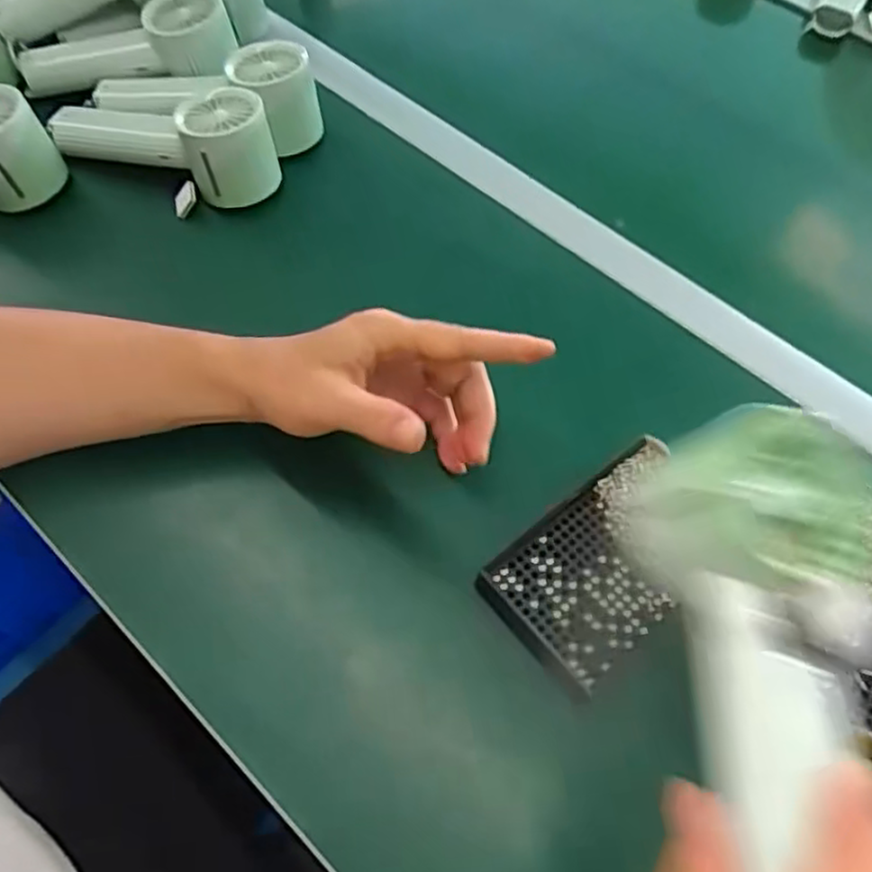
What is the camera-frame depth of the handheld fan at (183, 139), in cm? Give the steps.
Edge pixels: (59, 151), (269, 125)
Physical size parallel to the image plane ≈ 15.6 cm
Size in pixels = √((269 − 59)² + (151 − 125)²) = 212 px
Focal length ≈ 720 px
Distance from the camera = focal length × physical size / size in pixels = 720 × 15.6 / 212 = 53.0 cm
